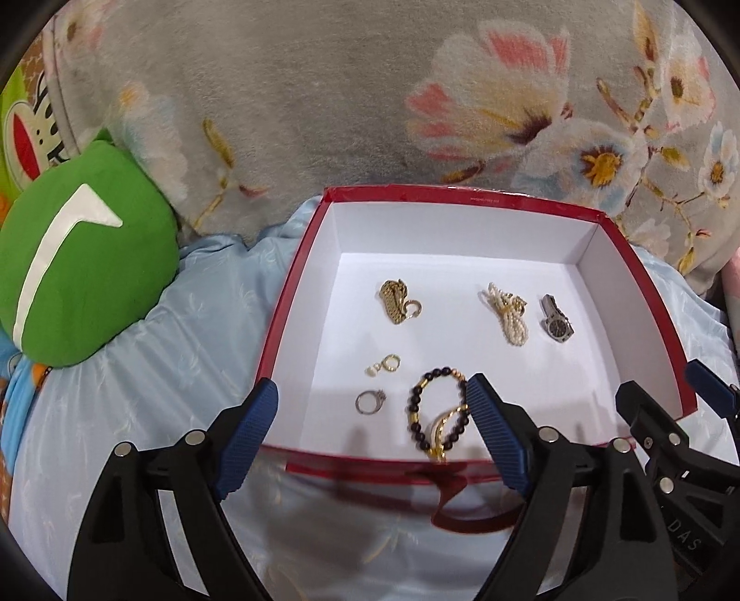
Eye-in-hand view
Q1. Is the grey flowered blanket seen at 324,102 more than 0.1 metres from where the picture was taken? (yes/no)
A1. Yes

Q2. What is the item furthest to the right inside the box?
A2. A wristwatch

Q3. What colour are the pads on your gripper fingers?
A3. Dark blue

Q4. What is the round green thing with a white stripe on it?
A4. It looks like a plush cushion.

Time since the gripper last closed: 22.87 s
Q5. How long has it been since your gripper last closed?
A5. 22.87 s

